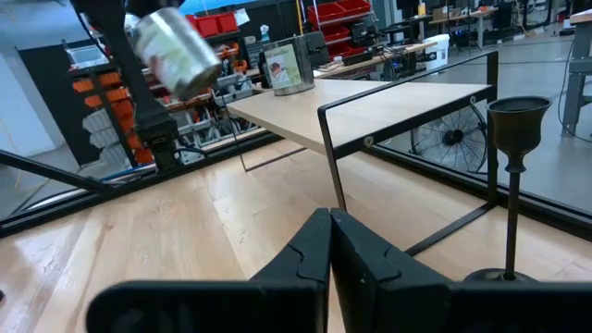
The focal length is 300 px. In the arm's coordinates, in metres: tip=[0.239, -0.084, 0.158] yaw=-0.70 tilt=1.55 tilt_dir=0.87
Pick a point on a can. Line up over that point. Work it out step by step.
Can: pixel (179, 56)
Spot straight below the gripper: below the picture
Gap right in the picture ≈ -0.154 m
Gap up in the picture ≈ 0.332 m
Picture right, in the arm's axes = (cos(yaw), sin(yaw)) = (cos(-0.70), sin(-0.70)) = (0.765, -0.644)
Picture up, in the arm's axes = (-sin(yaw), cos(yaw)) = (0.644, 0.765)
Move = gap right × picture right + gap up × picture up = -0.154 × (0.765, -0.644) + 0.332 × (0.644, 0.765) = (0.096, 0.353) m
New position = tip + move = (0.239, -0.084) + (0.096, 0.353) = (0.335, 0.269) m
Distance to move = √(0.096² + 0.353²) = 0.366 m
Lined up already (within 0.02 m)? 0.366 ≥ 0.02, so no
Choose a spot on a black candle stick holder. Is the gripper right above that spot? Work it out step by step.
Black candle stick holder: pixel (516, 112)
Spot straight below the gripper: below the picture
Gap right in the picture ≈ 0.119 m
Gap up in the picture ≈ 0.076 m
Picture right, in the arm's axes = (cos(yaw), sin(yaw)) = (cos(-0.70), sin(-0.70)) = (0.765, -0.644)
Picture up, in the arm's axes = (-sin(yaw), cos(yaw)) = (0.644, 0.765)
Move = gap right × picture right + gap up × picture up = 0.119 × (0.765, -0.644) + 0.076 × (0.644, 0.765) = (0.140, -0.018) m
New position = tip + move = (0.239, -0.084) + (0.140, -0.018) = (0.379, -0.102) m
Distance to move = √(0.140² + (-0.018)²) = 0.141 m
Lined up (within 0.02 m)? 0.141 ≥ 0.02, so no
